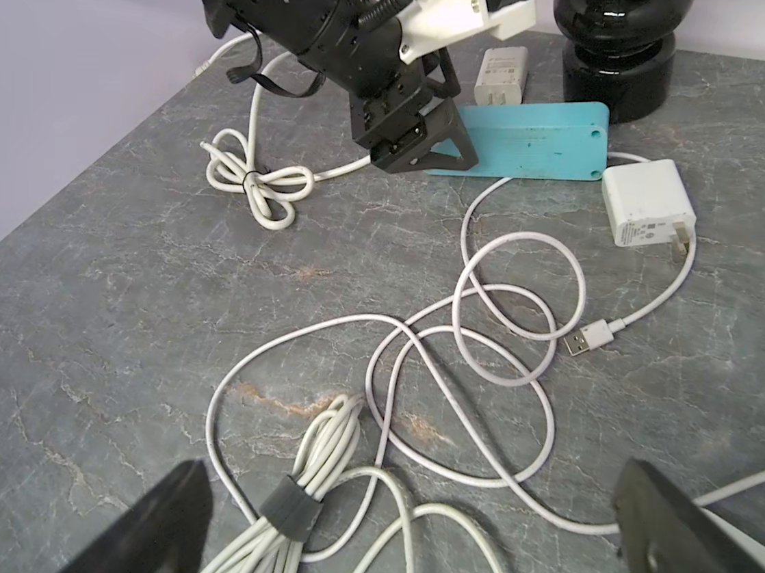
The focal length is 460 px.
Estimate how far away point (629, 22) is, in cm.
33.6
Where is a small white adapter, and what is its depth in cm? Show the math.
Position in the image: (649, 208)
Opposite edges: (643, 162), (654, 243)
Span in pixels = √((654 - 643)² + (243 - 162)²) = 82 px
Actual span ≈ 5.5 cm
Depth = focal length × actual span / span in pixels = 460 × 5.5 / 82 = 30.9 cm
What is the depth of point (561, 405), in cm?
27.9
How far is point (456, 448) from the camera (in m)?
0.281
